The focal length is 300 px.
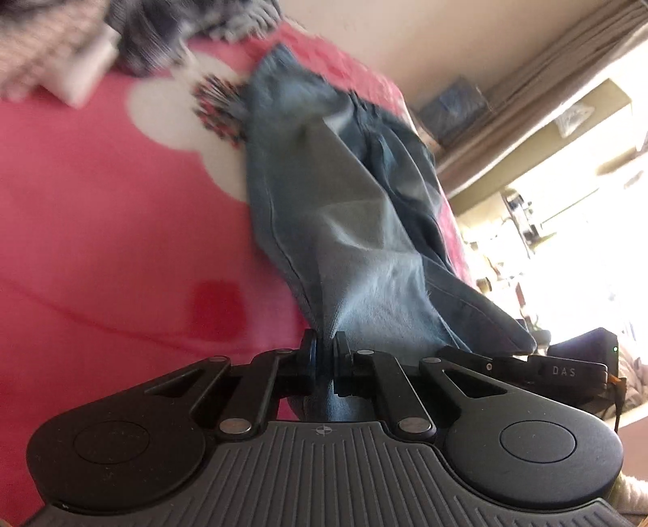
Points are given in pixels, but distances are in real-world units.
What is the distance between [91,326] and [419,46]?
1821mm

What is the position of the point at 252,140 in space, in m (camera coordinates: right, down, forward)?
(-0.069, -0.121, 0.267)

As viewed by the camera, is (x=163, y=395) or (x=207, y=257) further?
(x=207, y=257)

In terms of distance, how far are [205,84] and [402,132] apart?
1.181 ft

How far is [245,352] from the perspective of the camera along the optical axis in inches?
7.34

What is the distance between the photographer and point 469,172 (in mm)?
1521

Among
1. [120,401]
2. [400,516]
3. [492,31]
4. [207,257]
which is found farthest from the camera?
[492,31]

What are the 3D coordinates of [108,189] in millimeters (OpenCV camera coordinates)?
(-145, -52, 163)

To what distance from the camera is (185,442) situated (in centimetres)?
5.3

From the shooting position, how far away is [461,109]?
137.3 centimetres

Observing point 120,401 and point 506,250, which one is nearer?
point 120,401

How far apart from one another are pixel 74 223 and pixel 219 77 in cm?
24.8

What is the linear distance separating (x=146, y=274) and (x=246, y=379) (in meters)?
0.121

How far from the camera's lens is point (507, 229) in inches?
70.97

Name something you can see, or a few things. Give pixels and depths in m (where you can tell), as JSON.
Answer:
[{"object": "pink blanket", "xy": [101, 243], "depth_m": 0.149}, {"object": "blue jeans", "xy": [335, 211]}]

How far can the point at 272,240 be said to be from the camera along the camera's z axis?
0.721 feet

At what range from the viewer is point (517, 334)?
31.1cm

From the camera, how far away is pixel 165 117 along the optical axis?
0.712 ft
